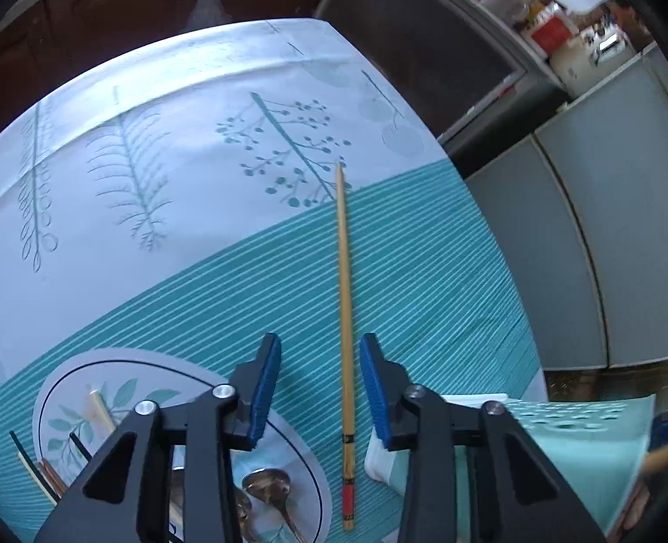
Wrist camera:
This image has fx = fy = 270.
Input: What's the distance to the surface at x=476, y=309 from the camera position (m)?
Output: Somewhere near 0.189 m.
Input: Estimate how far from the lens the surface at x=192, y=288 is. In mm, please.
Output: Looks like 127 mm.
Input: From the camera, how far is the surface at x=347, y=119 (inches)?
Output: It's 7.4 in away.
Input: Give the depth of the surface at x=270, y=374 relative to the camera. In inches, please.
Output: Roughly 3.8 in from the viewpoint.
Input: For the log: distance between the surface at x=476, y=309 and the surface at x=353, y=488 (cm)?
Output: Roughly 15.6 cm in a straight line.
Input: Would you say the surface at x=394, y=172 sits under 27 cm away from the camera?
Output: Yes
